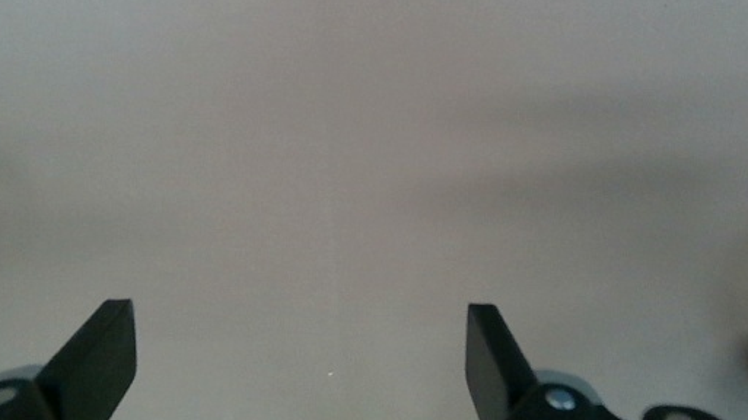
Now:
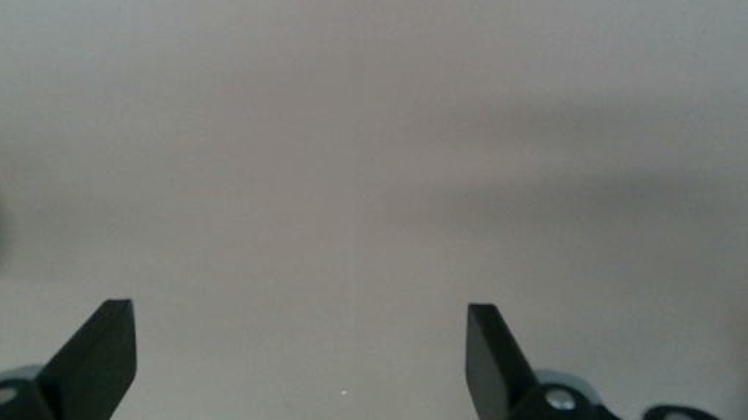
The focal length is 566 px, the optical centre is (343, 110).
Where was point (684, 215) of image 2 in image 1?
[655, 186]
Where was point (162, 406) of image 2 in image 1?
[154, 394]
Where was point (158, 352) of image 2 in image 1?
[147, 342]
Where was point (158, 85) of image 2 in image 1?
[133, 80]
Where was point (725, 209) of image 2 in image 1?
[695, 179]
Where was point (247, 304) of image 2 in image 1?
[231, 291]
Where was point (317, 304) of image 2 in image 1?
[299, 288]
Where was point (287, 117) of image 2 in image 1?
[261, 106]
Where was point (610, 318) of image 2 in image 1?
[587, 291]
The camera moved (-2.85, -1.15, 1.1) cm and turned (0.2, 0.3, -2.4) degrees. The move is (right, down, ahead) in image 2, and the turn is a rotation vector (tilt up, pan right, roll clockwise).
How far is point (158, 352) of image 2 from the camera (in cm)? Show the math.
In image 1: (147, 342)
Lens distortion: small
Without the rotation = (147, 342) rotated by (-0.2, -0.3, 2.4) degrees = (134, 336)
Disparity in x = 134 − 158 = -24 px
Pixels from centre = 134 − 343 = -209 px
Depth = (focal length × move right − pixels from centre × move ahead) ÷ disparity = (566 × (-2.85) − (-209) × 1.1) ÷ (-24) = (-1613.1 − (-229.9)) ÷ (-24) = -1383.2 ÷ (-24) = 57.6 cm
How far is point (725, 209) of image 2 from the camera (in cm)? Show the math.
In image 1: (695, 179)
Lens distortion: small
Without the rotation = (695, 179) rotated by (-0.2, -0.3, 2.4) degrees = (688, 195)
Disparity in x = 688 − 725 = -37 px
Pixels from centre = 688 − 343 = 345 px
Depth = (focal length × move right − pixels from centre × move ahead) ÷ disparity = (566 × (-2.85) − 345 × 1.1) ÷ (-37) = (-1613.1 − 379.5) ÷ (-37) = -1992.6 ÷ (-37) = 53.9 cm
